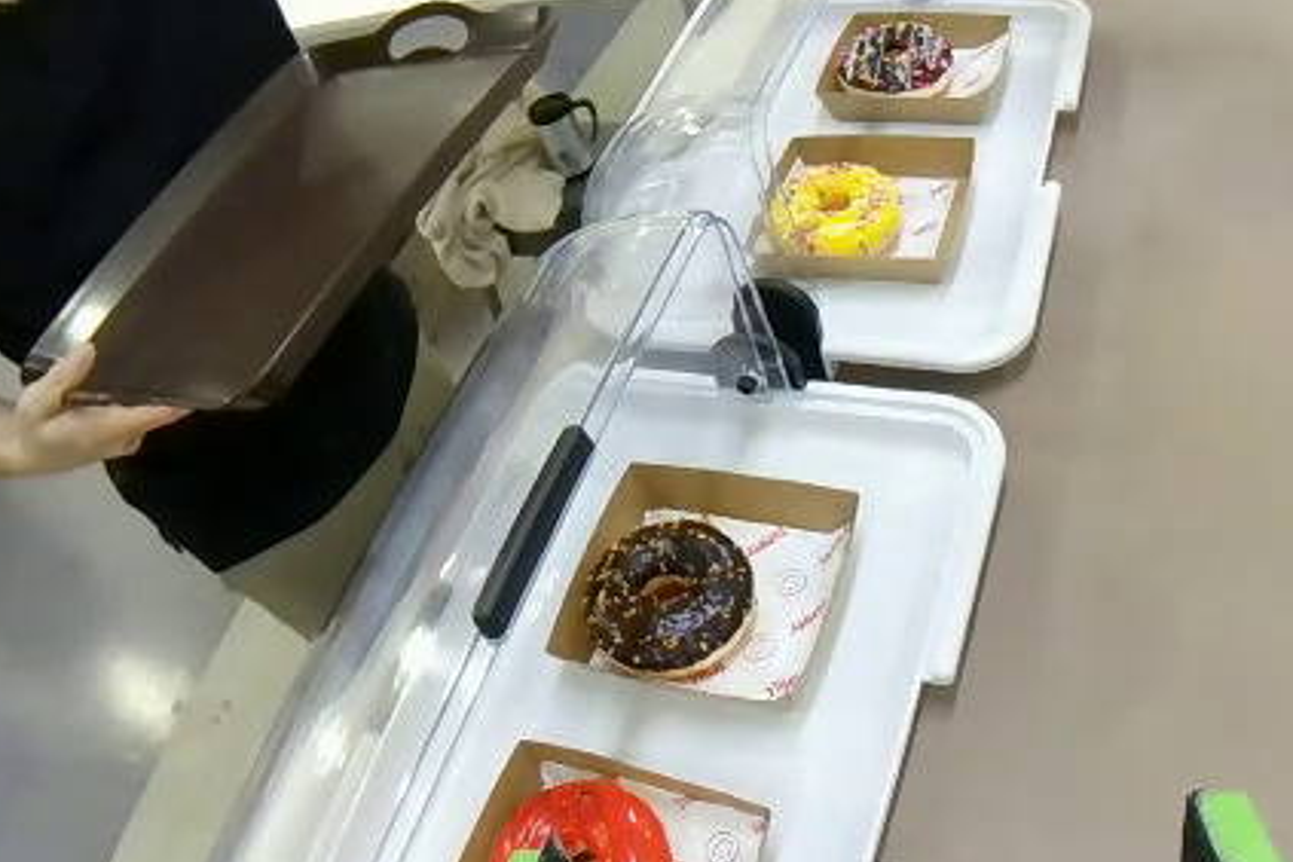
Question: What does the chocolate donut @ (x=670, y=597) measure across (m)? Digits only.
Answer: 0.090

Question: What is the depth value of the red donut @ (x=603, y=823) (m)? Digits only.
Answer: 0.508

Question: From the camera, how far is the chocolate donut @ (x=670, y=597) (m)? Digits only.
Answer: 0.586

